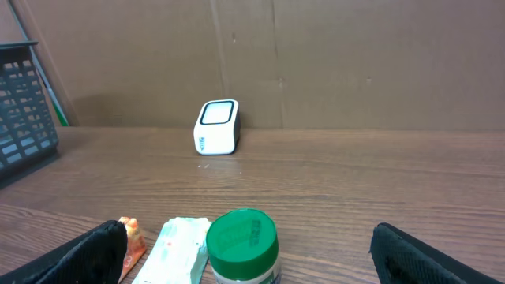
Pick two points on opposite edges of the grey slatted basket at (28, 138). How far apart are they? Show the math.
True size ~ 27.9 cm
Edge pixels: (29, 41), (29, 165)
Size in the image = 165 - 41 = 124 px
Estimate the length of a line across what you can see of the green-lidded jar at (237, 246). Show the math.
True size ~ 6.2 cm
Edge pixels: (207, 246), (278, 246)
Size in the image = 278 - 207 = 71 px
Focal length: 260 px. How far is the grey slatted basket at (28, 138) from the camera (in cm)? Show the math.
Depth = focal length * true size / size in the image = 260 * 27.9 / 124 = 58.5 cm
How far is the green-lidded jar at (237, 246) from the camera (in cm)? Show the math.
Depth = focal length * true size / size in the image = 260 * 6.2 / 71 = 22.7 cm
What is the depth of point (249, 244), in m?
0.222
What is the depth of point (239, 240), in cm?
22.8
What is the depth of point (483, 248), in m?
0.280
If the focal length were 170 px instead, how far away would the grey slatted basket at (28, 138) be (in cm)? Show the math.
Depth = focal length * true size / size in the image = 170 * 27.9 / 124 = 38.2 cm
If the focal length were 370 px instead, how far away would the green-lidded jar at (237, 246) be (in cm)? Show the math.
Depth = focal length * true size / size in the image = 370 * 6.2 / 71 = 32.3 cm
